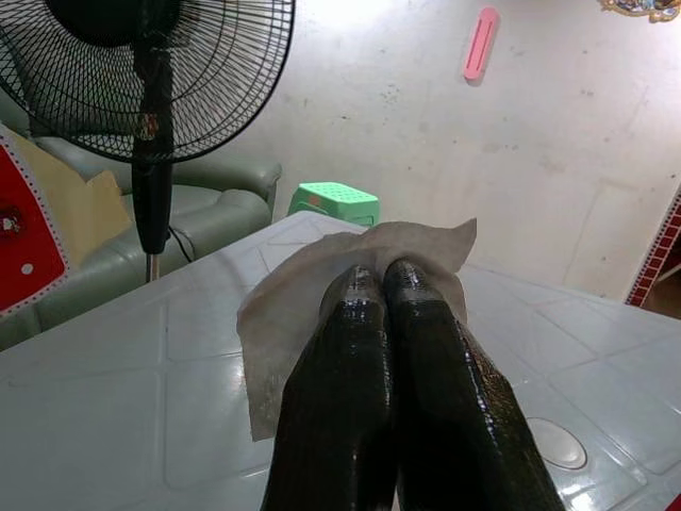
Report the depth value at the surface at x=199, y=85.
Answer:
It's about 59.3 cm away.
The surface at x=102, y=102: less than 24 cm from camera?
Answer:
no
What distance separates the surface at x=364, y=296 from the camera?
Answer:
Looks like 7.5 cm.
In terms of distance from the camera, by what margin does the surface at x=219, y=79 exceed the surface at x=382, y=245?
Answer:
That's about 46.8 cm.
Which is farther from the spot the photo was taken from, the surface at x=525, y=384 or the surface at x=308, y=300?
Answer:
The surface at x=525, y=384, by depth.
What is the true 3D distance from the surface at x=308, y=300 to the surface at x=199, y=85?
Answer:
approx 56.8 cm
